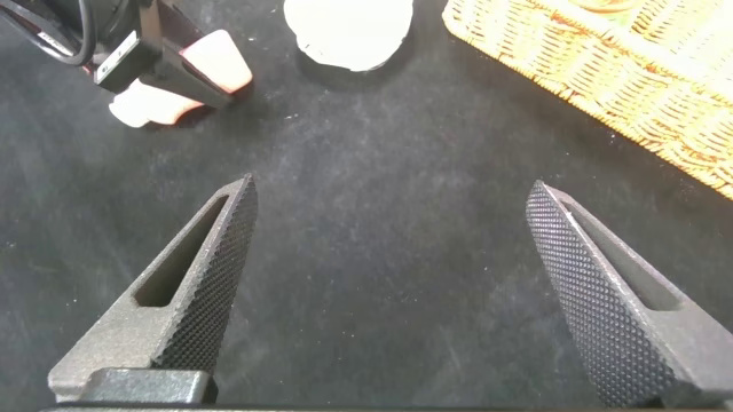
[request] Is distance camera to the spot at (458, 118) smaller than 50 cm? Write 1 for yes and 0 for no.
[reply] 1
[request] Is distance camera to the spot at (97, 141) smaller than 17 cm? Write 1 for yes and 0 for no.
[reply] 0
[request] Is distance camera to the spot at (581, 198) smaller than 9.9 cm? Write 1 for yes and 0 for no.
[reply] 0
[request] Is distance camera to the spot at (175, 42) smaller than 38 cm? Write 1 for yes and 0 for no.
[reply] 1
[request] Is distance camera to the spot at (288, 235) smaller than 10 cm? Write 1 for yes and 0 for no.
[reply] 0
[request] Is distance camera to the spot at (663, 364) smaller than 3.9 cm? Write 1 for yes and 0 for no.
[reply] 0
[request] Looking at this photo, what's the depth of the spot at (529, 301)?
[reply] 22.8 cm
